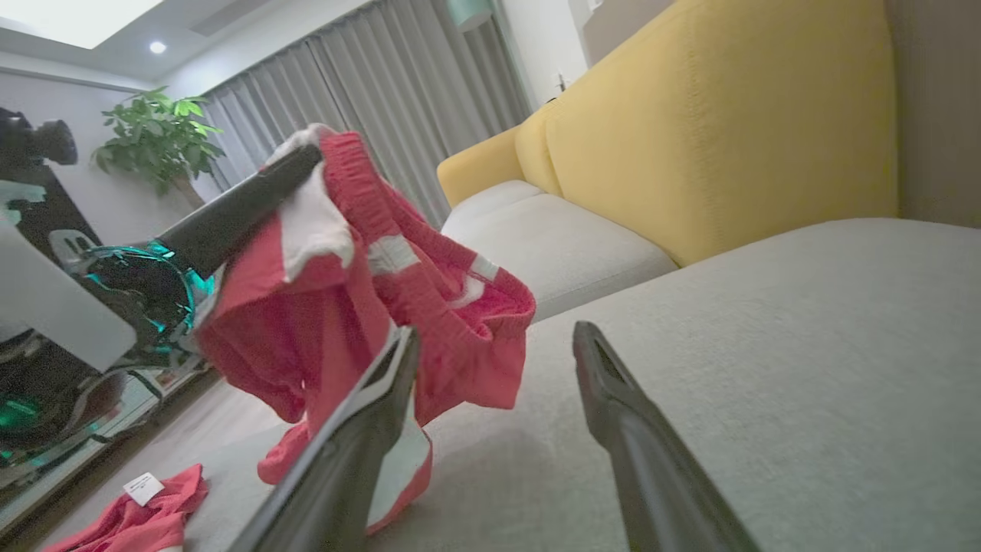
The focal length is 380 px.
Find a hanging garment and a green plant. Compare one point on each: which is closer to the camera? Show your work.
Hanging garment: at (429, 306), depth: about 19.7 cm
Green plant: at (156, 127), depth: about 260.4 cm
Comparison: 19.7 < 260.4
Closer: hanging garment
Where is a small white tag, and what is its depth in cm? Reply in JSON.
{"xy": [143, 487], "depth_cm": 38.7}
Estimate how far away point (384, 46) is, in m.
3.15
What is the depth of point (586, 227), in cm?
84.3
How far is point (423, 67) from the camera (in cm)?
322.2
